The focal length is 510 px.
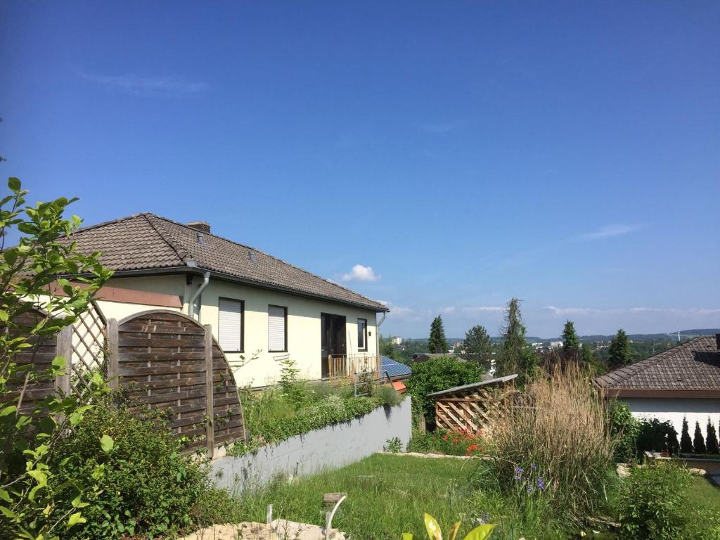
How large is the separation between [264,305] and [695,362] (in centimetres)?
1780

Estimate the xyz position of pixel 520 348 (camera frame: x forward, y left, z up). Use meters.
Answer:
(48.75, -15.36, -7.49)

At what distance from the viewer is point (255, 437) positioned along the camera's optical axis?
917cm

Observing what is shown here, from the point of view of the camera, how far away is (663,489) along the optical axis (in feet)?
19.5

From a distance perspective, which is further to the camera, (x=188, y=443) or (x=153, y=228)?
(x=153, y=228)

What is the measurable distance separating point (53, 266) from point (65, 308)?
223 millimetres

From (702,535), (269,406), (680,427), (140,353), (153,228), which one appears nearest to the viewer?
(702,535)

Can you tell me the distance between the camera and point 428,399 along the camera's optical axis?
2247 cm

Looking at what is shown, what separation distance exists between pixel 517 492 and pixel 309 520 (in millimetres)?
2936

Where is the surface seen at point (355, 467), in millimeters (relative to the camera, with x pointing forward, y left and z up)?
(12320, 110, -4781)

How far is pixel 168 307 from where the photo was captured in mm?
10250

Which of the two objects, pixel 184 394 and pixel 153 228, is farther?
pixel 153 228

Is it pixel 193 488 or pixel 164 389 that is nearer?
pixel 193 488

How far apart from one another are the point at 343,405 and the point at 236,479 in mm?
6489

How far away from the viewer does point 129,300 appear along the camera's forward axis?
858 centimetres

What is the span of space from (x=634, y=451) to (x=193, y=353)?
14006 mm

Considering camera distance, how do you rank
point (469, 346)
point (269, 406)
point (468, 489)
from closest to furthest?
point (468, 489)
point (269, 406)
point (469, 346)

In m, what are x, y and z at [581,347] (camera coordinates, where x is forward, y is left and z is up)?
(51.69, -22.48, -7.87)

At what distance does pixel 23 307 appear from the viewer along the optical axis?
2707mm

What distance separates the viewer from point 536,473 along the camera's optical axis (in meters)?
7.20

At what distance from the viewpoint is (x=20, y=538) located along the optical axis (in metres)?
2.73

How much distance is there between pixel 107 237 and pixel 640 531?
13872mm

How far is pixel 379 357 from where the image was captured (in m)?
20.8
